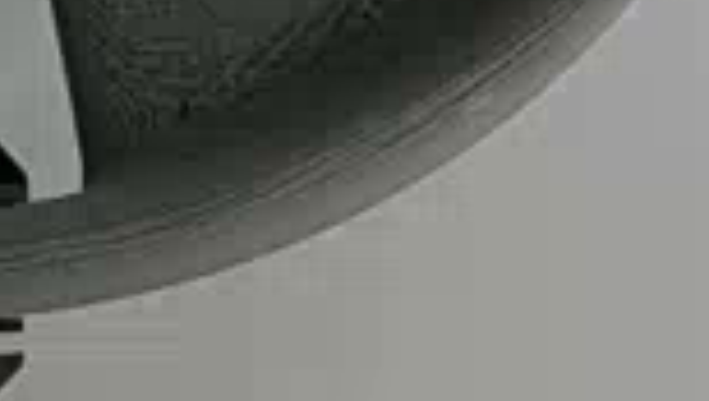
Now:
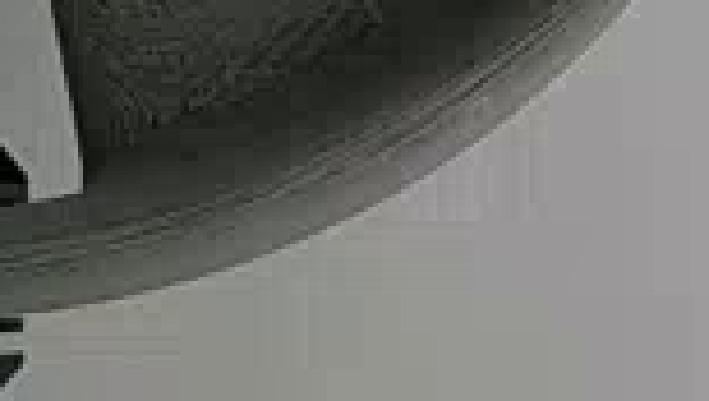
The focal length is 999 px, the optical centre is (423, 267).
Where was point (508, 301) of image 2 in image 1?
[463, 194]
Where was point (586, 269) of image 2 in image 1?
[532, 167]
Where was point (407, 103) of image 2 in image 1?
moved
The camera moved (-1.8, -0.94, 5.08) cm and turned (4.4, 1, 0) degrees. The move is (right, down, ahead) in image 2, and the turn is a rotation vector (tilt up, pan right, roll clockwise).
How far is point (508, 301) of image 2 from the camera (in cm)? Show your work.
In image 1: (463, 194)
Lens distortion: small
With the camera's turn undone = (463, 194) rotated by (-4.4, -1, 0) degrees = (445, 271)
Disparity in x = 445 - 508 = -63 px
Pixels from centre = 445 - 423 = 22 px
Depth = (focal length · move right - pixels from centre · move ahead) / disparity = (999 · (-1.8) - 22 · 5.08) / (-63) = (-1798.2 - 111.76) / (-63) = -1909.96 / (-63) = 30.3 cm
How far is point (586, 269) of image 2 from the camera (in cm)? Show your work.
In image 1: (532, 167)
Lens distortion: small
With the camera's turn undone = (532, 167) rotated by (-4.4, -1, 0) degrees = (514, 244)
Disparity in x = 514 - 586 = -72 px
Pixels from centre = 514 - 423 = 91 px
Depth = (focal length · move right - pixels from centre · move ahead) / disparity = (999 · (-1.8) - 91 · 5.08) / (-72) = (-1798.2 - 462.28) / (-72) = -2260.48 / (-72) = 31.4 cm
